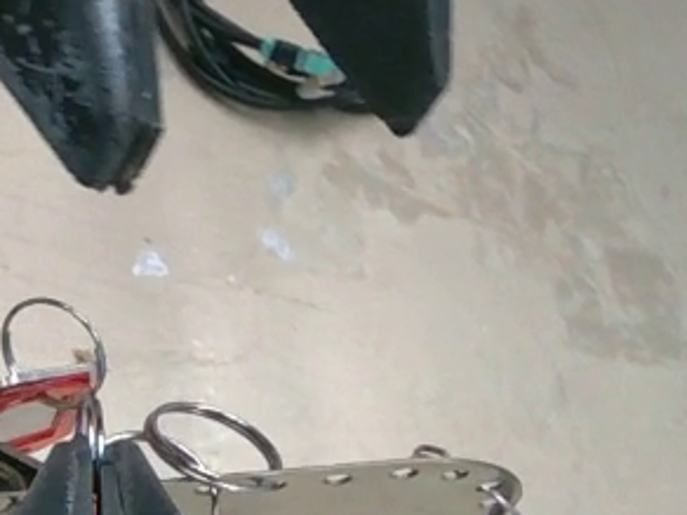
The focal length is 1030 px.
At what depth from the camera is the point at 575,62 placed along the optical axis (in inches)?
27.60

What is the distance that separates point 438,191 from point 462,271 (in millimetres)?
51

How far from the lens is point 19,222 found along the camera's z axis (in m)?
0.47

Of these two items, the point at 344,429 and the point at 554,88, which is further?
the point at 554,88

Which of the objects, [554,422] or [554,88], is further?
[554,88]

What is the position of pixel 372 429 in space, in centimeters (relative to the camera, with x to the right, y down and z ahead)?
(1.1, 8.0, 49.4)

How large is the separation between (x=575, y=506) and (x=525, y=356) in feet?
0.26

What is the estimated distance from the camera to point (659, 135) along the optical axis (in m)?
0.70

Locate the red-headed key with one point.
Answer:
[15,417]

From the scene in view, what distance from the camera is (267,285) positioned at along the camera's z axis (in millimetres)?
509

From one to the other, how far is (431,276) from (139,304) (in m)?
0.16

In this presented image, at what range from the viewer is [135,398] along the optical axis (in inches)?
17.64

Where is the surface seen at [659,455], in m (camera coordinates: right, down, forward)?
(0.153, 0.099, 0.560)

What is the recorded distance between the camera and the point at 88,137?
113 millimetres

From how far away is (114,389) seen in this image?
446 millimetres

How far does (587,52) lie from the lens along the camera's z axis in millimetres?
712
